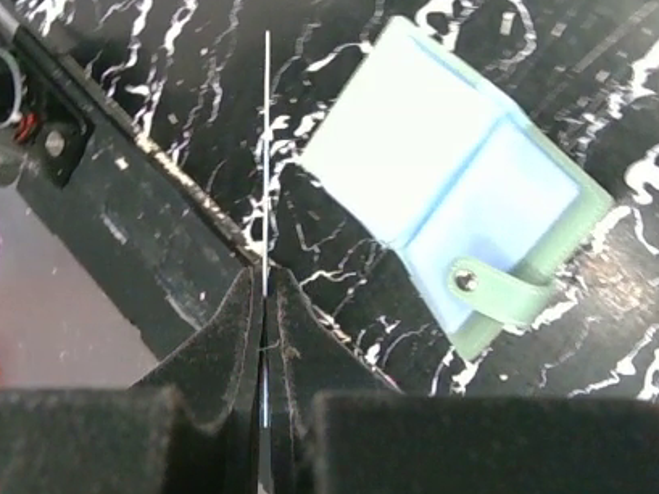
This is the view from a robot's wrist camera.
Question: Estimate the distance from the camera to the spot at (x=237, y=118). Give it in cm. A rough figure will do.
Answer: 41

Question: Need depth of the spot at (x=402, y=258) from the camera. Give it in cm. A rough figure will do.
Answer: 36

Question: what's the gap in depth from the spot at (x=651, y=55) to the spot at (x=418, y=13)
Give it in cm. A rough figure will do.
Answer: 5

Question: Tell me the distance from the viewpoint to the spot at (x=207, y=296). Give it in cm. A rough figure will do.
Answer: 45

